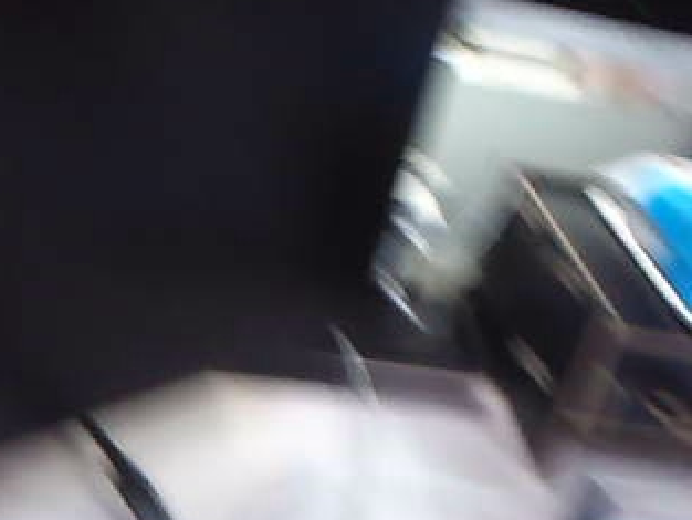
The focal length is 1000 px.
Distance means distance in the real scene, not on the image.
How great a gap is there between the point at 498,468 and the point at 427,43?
268mm

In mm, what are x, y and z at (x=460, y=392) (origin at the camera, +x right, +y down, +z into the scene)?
(77, 89, 679)

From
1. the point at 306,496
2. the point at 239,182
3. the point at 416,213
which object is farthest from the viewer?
the point at 416,213

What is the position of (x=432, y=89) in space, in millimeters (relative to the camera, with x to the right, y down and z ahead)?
(45, -90, 525)

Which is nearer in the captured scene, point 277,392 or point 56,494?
point 56,494

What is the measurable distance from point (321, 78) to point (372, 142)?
0.062m

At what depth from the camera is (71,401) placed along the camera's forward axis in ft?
1.503

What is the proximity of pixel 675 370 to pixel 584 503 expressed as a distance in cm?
9.7

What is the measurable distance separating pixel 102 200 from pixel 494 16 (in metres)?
0.241

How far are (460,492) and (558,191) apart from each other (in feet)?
0.771

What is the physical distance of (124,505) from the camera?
512mm

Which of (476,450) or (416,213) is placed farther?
(416,213)

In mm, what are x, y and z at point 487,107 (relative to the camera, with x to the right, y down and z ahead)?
(104, -112, 737)

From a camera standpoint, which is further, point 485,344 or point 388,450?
point 485,344

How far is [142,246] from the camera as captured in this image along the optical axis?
1.426 ft

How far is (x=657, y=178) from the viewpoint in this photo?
0.645 metres

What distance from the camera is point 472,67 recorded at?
0.721m

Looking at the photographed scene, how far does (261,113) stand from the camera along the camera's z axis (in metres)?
0.444

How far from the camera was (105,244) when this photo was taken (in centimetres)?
41.8

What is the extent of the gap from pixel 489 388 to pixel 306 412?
0.143 m

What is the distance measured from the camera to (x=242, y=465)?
56.0 cm

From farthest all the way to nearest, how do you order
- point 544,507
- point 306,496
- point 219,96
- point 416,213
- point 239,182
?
1. point 416,213
2. point 544,507
3. point 306,496
4. point 239,182
5. point 219,96

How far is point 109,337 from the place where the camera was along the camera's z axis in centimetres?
45.1
